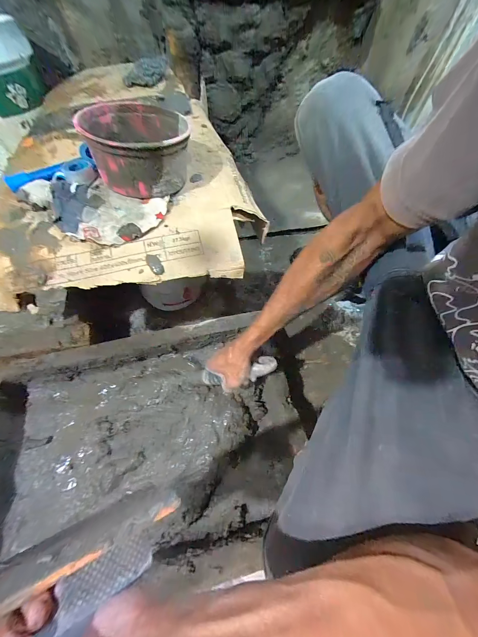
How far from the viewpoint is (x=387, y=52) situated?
2.289 ft

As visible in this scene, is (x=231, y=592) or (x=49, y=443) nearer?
(x=231, y=592)

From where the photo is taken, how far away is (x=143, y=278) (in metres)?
0.360

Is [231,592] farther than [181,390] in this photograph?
No

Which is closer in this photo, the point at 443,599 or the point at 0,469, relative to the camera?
the point at 443,599

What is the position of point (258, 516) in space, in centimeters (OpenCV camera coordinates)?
(3.8, 38.7, 47.5)

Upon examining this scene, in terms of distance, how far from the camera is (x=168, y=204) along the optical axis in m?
0.398

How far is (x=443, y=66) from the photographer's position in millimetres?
579

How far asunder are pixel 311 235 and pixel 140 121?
1.982 feet

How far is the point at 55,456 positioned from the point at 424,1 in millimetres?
1379

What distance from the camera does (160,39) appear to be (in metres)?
0.687

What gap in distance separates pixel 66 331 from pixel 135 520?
1.774 feet

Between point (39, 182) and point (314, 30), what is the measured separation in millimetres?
905

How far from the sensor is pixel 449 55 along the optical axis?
56.7cm

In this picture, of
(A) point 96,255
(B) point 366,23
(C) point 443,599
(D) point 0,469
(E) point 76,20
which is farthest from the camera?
(B) point 366,23

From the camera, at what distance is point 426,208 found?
8.46 inches

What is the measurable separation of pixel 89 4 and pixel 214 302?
2.700 feet

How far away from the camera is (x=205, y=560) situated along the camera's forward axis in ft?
1.264

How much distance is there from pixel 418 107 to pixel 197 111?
0.591 meters

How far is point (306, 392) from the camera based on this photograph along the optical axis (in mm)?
628

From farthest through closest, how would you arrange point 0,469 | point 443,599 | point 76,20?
point 76,20 → point 0,469 → point 443,599

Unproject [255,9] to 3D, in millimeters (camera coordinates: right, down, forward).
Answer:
(45, -832, 652)

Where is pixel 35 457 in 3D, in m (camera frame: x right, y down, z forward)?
(-0.427, 0.290, 0.508)
